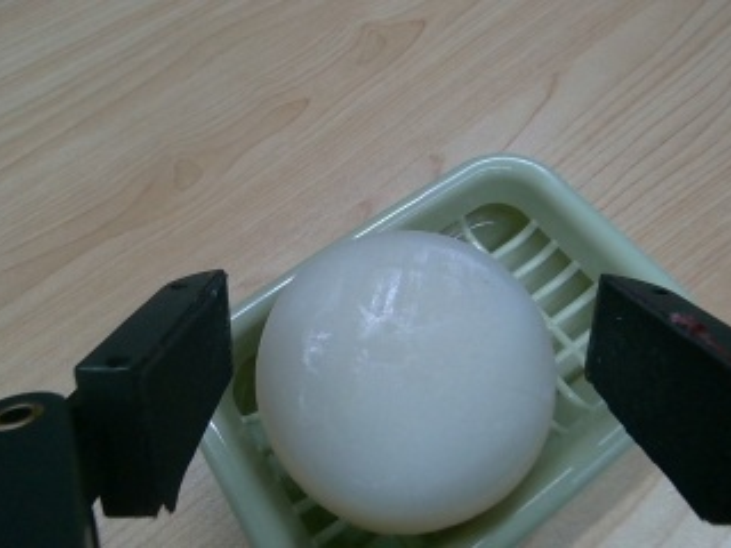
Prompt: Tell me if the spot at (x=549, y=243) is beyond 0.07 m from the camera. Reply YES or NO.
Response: YES.

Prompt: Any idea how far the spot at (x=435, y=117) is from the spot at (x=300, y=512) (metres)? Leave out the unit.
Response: 0.150

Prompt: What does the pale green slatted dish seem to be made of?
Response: Plastic

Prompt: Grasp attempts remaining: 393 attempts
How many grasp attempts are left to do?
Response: 393 attempts

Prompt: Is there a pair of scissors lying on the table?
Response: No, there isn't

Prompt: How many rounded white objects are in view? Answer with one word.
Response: One

